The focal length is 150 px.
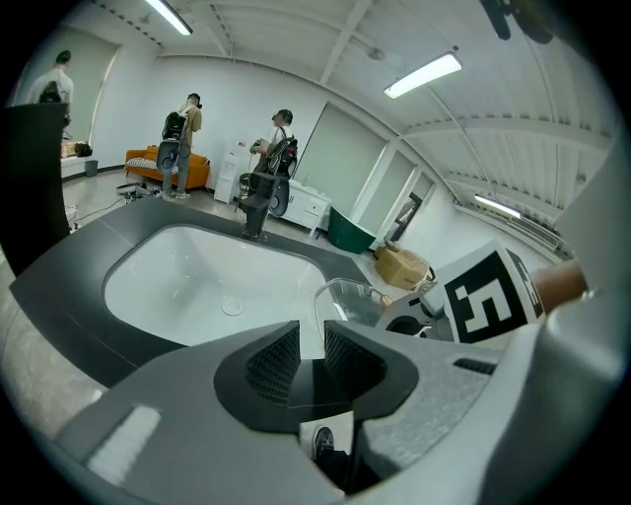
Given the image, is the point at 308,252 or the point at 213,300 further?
the point at 308,252

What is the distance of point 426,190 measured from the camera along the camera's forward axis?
3385 mm

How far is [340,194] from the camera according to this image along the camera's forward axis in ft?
10.597

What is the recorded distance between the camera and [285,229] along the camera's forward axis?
2677mm

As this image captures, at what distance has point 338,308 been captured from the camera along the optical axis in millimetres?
318

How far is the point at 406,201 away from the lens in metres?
3.539

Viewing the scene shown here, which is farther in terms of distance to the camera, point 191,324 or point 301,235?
point 301,235

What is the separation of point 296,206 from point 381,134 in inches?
97.44

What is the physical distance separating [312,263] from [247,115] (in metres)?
3.231

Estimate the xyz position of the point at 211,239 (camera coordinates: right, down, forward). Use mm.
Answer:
(-280, -26, 366)

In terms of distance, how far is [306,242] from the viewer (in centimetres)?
260.9

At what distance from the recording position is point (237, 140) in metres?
2.279

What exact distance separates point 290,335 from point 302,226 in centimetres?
310.9

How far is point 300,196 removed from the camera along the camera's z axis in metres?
2.562

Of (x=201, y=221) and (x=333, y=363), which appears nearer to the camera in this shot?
(x=333, y=363)

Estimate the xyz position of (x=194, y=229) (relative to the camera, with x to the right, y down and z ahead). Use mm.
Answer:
(-325, -53, 346)

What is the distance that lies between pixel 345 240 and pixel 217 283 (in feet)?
9.025

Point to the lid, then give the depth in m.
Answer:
(351, 301), 0.357 m
